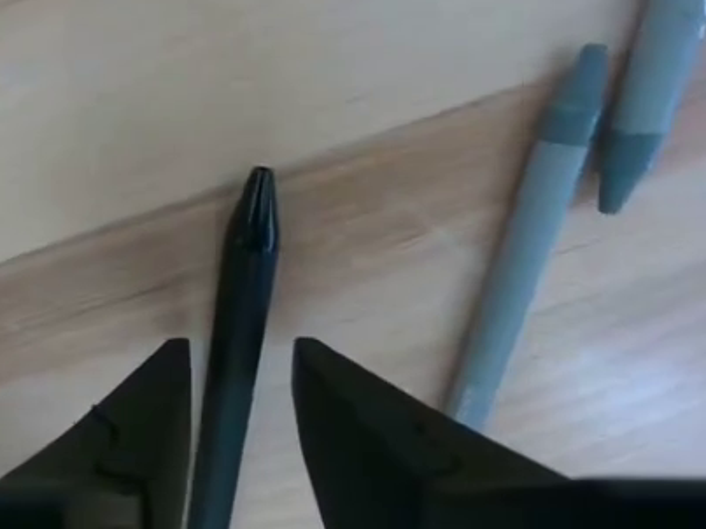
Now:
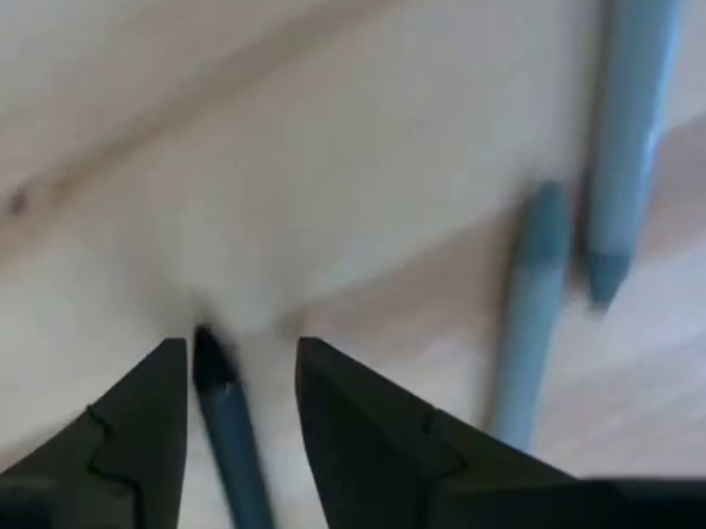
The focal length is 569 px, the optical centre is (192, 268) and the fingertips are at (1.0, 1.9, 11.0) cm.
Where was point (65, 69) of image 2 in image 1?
out of view
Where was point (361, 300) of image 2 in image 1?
[364, 164]
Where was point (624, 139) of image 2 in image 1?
[678, 7]
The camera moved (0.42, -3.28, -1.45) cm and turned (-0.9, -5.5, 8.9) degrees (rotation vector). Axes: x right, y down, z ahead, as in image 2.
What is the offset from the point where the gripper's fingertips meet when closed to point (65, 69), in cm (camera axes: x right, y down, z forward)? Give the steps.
In image 1: out of view, so can't triangulate
Depth by eye ≈ 9.2 cm
Right of the camera = (x − centre x) × depth ÷ focal length = (65 − 192) × 9.2 ÷ 569 = -2.1 cm
Down from the camera = (y − centre y) × depth ÷ focal length = (69 − 268) × 9.2 ÷ 569 = -3.2 cm
Offset = (right, down, depth) − fingertips = (-2.1, -3.2, 9.2) − (1.0, 1.9, 11.0) = (-3.1, -5.1, -1.8) cm
Between the fingers? no
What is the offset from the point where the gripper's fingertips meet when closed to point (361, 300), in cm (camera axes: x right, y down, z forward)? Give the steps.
In image 1: (364, 164)
Lens distortion: small
Corrected for the turn = (364, 164) rotated by (0.9, 5.5, -8.9) degrees = (406, 120)
Shift in y = 120 − 300 = -180 px
Pixels from centre = 120 − 268 = -148 px
Depth = (focal length × move down − pixels from centre × move ahead) ÷ shift = (569 × (-3.28) − (-148) × (-1.45)) ÷ (-180) = (-1866.32 − 214.6) ÷ (-180) = -2080.92 ÷ (-180) = 11.6 cm
Right of the camera = (x − centre x) × depth ÷ focal length = (361 − 192) × 11.6 ÷ 569 = 3.4 cm
Down from the camera = (y − centre y) × depth ÷ focal length = (300 − 268) × 11.6 ÷ 569 = 0.7 cm
Offset = (right, down, depth) − fingertips = (3.4, 0.7, 11.6) − (1.0, 1.9, 11.0) = (2.4, -1.2, 0.6) cm
Between the fingers? maybe
